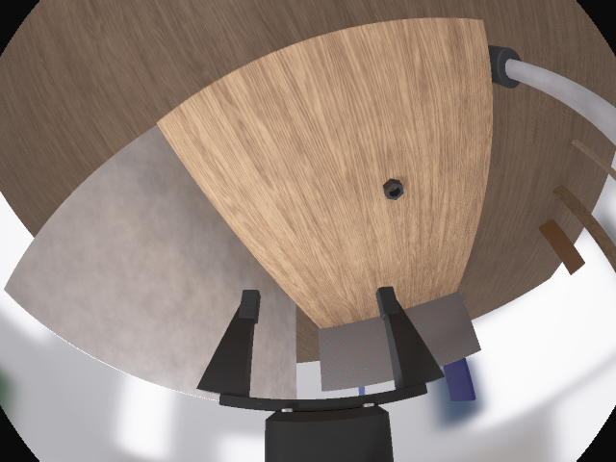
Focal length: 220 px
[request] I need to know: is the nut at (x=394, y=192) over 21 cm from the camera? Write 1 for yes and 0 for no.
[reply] 1
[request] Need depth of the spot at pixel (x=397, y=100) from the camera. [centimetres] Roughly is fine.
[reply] 31 cm.
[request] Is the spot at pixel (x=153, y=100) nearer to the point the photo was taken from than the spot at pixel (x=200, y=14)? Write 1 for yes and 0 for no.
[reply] 0
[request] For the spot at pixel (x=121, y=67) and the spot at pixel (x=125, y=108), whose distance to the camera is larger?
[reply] The spot at pixel (x=125, y=108).
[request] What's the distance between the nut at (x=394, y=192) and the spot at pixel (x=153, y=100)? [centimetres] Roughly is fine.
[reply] 128 cm.
